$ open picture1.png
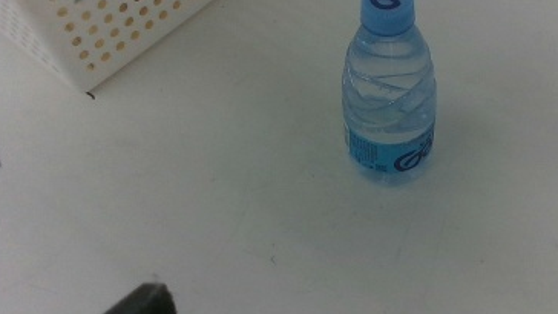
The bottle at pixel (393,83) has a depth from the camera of 43.5 centimeters.
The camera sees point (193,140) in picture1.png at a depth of 57.3 centimeters.
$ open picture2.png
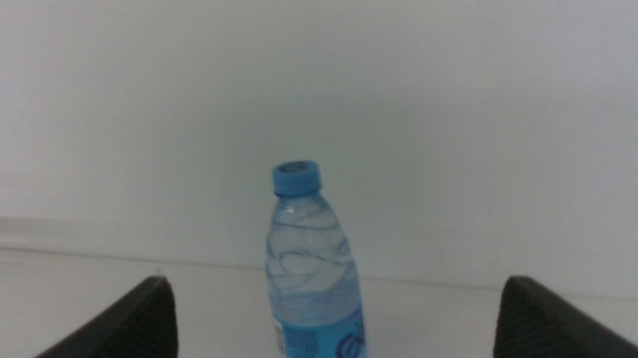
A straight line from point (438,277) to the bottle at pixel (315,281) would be 19.0 centimeters long.
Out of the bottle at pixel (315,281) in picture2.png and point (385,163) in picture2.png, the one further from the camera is point (385,163) in picture2.png.
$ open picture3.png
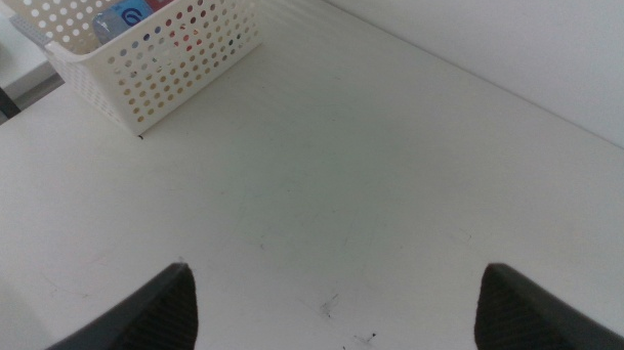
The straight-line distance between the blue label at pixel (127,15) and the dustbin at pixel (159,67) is 8.0 centimeters.
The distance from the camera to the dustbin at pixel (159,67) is 54.2 centimeters.
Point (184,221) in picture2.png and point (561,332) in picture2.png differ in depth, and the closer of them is point (561,332) in picture2.png.
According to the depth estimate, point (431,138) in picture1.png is 51.0 centimeters from the camera.
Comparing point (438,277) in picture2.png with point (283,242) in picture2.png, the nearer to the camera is point (283,242) in picture2.png.
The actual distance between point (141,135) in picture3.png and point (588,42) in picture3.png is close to 53.1 centimeters.
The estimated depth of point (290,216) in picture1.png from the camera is 52.2 centimeters.
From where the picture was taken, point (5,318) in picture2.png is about 50.3 centimeters away.
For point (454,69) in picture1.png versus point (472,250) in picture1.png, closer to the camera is point (472,250) in picture1.png.
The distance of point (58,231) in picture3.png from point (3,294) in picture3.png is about 8.2 centimeters.
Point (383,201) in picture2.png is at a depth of 49.2 centimeters.
